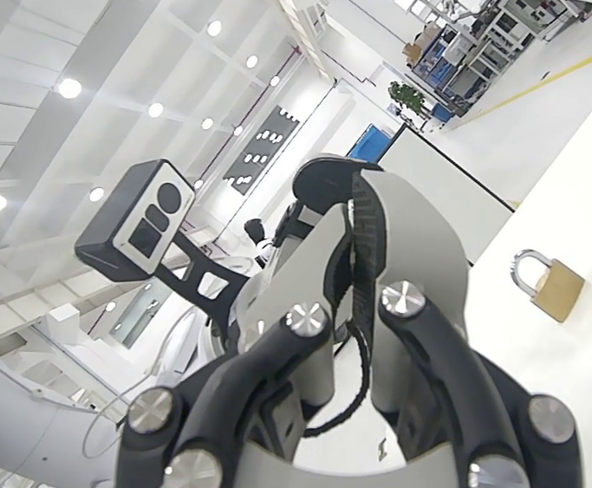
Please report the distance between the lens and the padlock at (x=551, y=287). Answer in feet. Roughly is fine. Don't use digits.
One foot
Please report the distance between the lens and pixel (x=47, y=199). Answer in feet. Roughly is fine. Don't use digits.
Sixteen feet
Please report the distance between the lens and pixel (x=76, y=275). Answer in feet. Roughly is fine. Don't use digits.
Twenty feet
